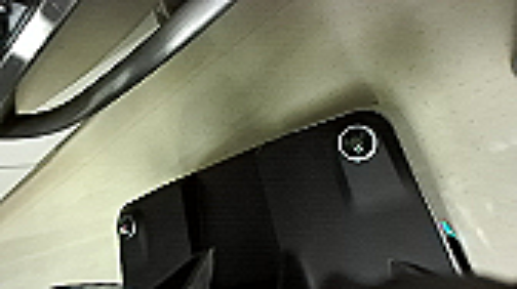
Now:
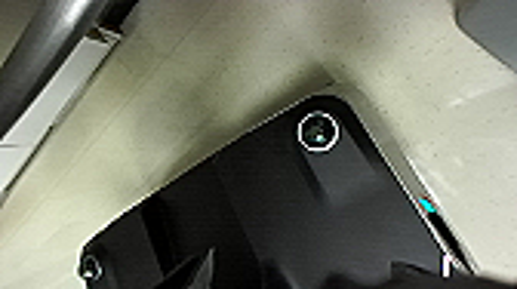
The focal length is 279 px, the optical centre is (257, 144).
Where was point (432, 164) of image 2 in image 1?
[461, 199]
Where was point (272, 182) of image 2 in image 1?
[306, 181]
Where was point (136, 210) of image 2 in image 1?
[176, 185]
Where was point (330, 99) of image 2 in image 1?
[374, 116]
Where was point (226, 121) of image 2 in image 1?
[266, 121]
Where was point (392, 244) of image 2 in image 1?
[409, 257]
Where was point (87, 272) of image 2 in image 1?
[123, 229]
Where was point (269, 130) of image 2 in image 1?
[311, 134]
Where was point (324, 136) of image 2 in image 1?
[362, 147]
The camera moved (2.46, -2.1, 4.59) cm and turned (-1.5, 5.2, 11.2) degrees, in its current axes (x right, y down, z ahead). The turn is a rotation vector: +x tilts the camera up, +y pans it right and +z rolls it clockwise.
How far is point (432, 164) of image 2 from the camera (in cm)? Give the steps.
In image 1: (461, 199)
Lens distortion: small
Without the rotation = (461, 199) rotated by (1.5, -5.2, -11.2) degrees = (430, 153)
Disparity in y = 153 - 164 = -11 px
Pixels from centre = 153 - 144 = 9 px
Depth = (focal length * move down - pixels from centre * move ahead) / disparity = (279 * (-2.1) - 9 * 4.59) / (-11) = (-585.9 - 41.31) / (-11) = -627.21 / (-11) = 57.0 cm
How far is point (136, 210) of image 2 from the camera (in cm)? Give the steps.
In image 1: (176, 185)
Lens distortion: small
Without the rotation = (176, 185) rotated by (1.5, -5.2, -11.2) degrees = (157, 197)
Disparity in x = 157 - 136 = 21 px
Pixels from centre = 157 - 257 = -100 px
Depth = (focal length * move right - pixels from centre * move ahead) / disparity = (279 * 2.46 - (-100) * 4.59) / 21 = (686.34 - (-459)) / 21 = 1145.34 / 21 = 54.5 cm
